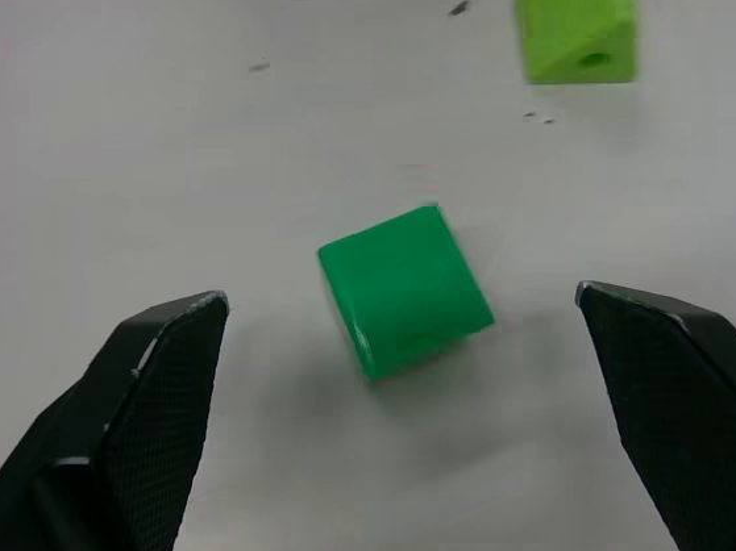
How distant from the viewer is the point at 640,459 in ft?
0.274

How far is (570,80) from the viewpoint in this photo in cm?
14.7

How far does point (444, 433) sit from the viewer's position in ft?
0.385

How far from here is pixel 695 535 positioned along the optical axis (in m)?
0.071

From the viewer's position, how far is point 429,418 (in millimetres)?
119

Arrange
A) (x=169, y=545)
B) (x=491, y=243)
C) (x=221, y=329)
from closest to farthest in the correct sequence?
(x=169, y=545) < (x=221, y=329) < (x=491, y=243)

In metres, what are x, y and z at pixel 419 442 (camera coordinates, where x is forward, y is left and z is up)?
(0.117, -0.011, -0.037)

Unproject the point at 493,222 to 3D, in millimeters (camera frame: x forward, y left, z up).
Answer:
(133, -32, 14)

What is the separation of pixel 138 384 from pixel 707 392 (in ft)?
0.237

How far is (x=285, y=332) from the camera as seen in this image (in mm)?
120

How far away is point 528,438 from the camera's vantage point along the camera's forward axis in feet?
0.372

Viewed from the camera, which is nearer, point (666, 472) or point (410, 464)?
point (666, 472)

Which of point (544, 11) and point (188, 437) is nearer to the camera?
point (188, 437)

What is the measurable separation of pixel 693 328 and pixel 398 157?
0.279 ft

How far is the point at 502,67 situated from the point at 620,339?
3.66 inches

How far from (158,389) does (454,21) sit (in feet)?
0.442

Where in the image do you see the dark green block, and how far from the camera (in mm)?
(403, 288), 110 mm

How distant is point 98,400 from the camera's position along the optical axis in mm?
60
